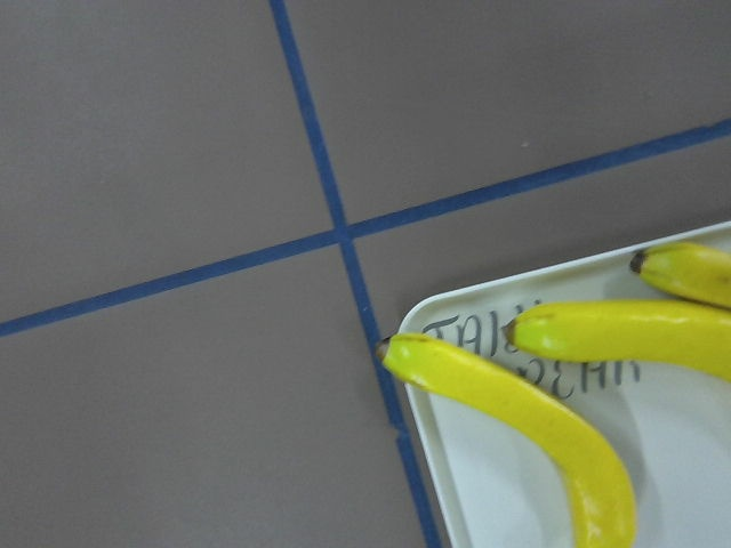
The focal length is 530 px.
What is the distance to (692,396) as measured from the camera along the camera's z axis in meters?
0.327

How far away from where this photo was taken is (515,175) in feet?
1.105

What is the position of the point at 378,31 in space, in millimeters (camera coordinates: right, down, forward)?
(8, -160, 345)

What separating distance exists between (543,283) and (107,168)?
30.6 centimetres

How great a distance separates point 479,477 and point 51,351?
31.2cm

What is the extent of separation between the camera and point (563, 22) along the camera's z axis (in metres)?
0.330

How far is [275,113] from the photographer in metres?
0.355

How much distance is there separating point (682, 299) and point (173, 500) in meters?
0.361

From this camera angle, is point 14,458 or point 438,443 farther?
point 14,458

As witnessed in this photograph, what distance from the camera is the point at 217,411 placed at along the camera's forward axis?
0.368m

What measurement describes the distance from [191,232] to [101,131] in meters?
0.097

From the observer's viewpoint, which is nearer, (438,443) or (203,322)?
(438,443)

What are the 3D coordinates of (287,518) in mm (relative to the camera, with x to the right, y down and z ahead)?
(-54, 166, 364)

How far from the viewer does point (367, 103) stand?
347 millimetres

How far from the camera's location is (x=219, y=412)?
368 mm

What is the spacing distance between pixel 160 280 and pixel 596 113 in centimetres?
30.7

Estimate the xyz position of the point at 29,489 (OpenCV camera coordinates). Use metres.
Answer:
(-0.248, 0.157, 0.389)

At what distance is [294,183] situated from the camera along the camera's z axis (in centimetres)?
35.6

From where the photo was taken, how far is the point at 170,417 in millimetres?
373

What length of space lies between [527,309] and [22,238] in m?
0.358
